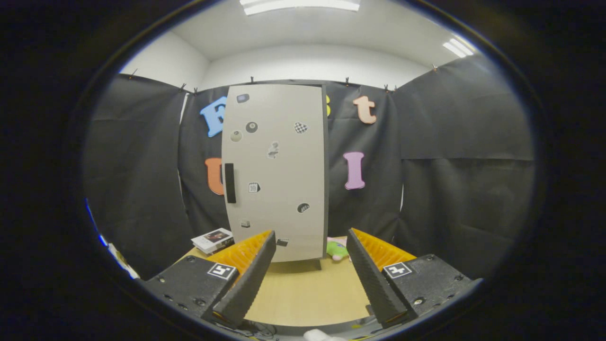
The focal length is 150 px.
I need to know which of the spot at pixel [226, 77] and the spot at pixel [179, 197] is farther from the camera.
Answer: the spot at pixel [226, 77]
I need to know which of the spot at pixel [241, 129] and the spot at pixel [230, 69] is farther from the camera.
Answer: the spot at pixel [230, 69]
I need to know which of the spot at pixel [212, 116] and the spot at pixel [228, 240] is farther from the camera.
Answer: the spot at pixel [212, 116]
